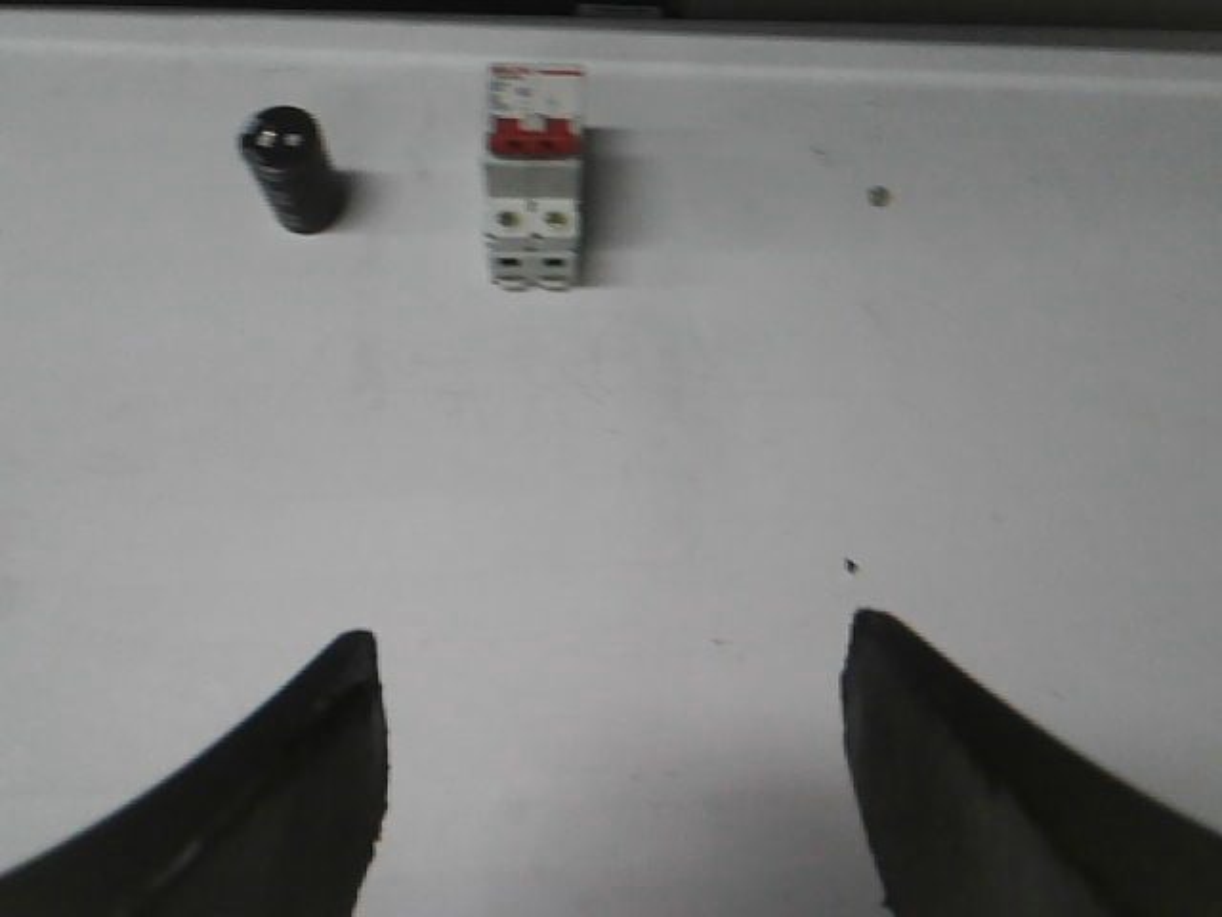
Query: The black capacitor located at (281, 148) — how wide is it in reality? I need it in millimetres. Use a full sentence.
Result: The black capacitor located at (281, 148) measures 28 mm across.
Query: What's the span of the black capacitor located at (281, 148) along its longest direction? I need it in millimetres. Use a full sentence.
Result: At its longest, the black capacitor located at (281, 148) measures roughly 49 mm.
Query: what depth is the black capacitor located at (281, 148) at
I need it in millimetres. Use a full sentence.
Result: Judging by eye, the black capacitor located at (281, 148) is 352 mm from the camera.
